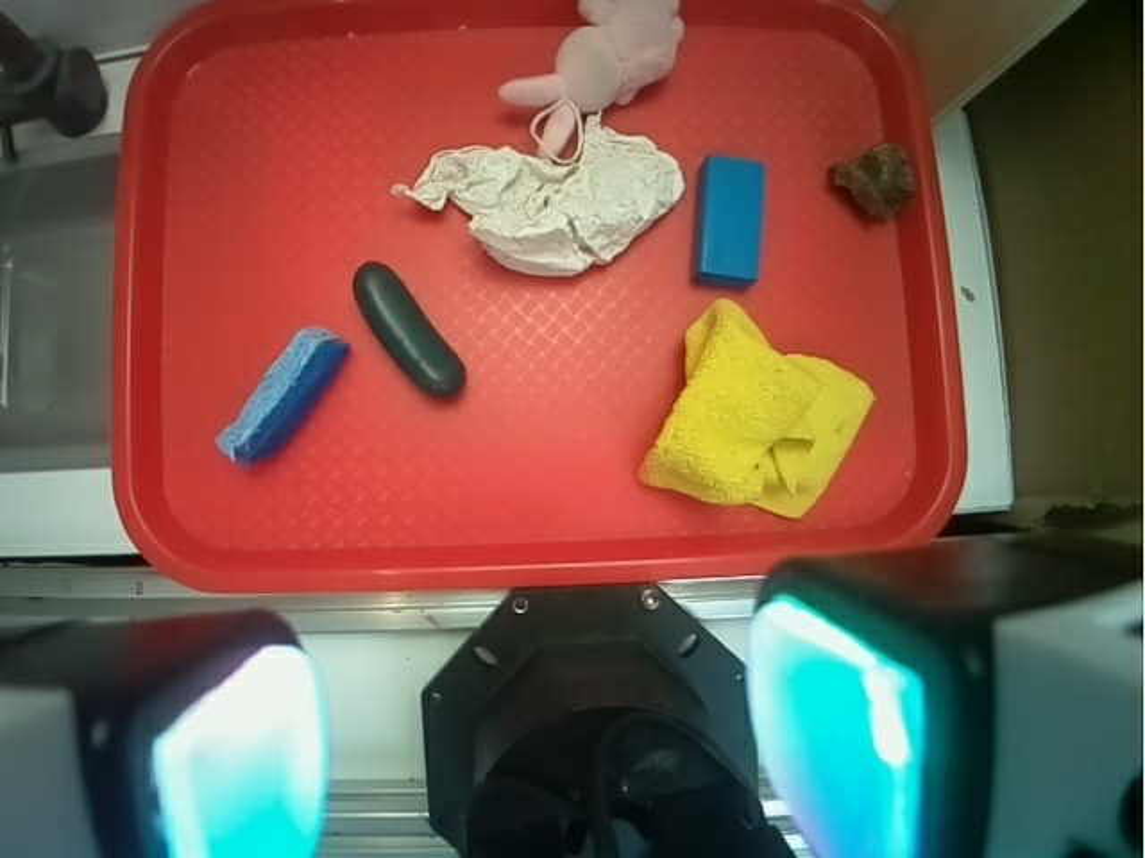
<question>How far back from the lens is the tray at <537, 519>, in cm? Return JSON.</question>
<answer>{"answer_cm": 29}</answer>
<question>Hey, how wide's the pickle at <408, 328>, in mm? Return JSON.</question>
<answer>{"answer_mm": 24}</answer>
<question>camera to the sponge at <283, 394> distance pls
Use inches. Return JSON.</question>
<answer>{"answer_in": 10}</answer>
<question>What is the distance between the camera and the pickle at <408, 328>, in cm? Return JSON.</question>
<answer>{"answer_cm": 27}</answer>
